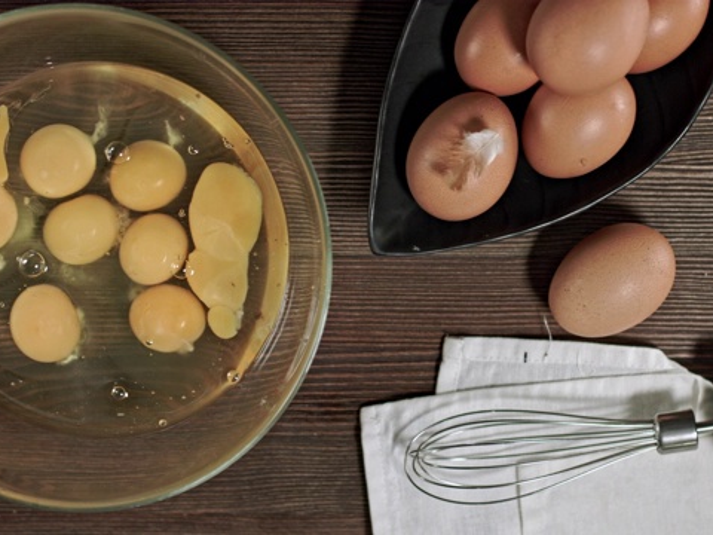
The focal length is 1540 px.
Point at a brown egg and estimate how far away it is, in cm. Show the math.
Location: (462, 156)
Edges: (434, 216), (493, 95)
Apparent size = sqrt((493 - 434)**2 + (216 - 95)**2) = 135 px
True size ~ 5.9 cm
Depth = focal length * true size / apparent size = 1540 * 5.9 / 135 = 67.3 cm
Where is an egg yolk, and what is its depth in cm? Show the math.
Location: (223, 242)
Edges: (219, 336), (226, 164)
Apparent size = sqrt((226 - 219)**2 + (336 - 164)**2) = 172 px
True size ~ 7.8 cm
Depth = focal length * true size / apparent size = 1540 * 7.8 / 172 = 69.8 cm
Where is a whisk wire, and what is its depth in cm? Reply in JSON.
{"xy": [523, 452], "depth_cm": 73.8}
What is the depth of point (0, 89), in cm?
70.1
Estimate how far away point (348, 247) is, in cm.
73.5
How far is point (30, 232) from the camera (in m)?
0.704
